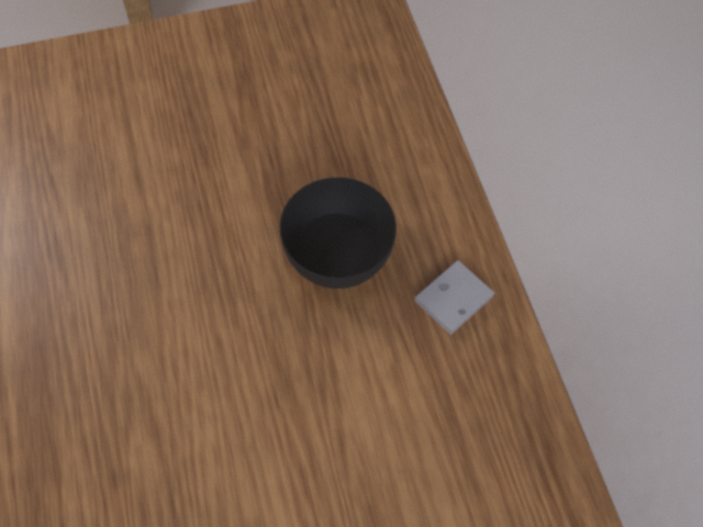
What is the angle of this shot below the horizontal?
about 62°
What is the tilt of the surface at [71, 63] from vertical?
about 90°
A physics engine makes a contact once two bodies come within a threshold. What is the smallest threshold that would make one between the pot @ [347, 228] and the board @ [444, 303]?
about 2.3 in
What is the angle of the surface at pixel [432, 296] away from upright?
about 90°
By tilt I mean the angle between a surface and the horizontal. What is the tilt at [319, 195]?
about 76°
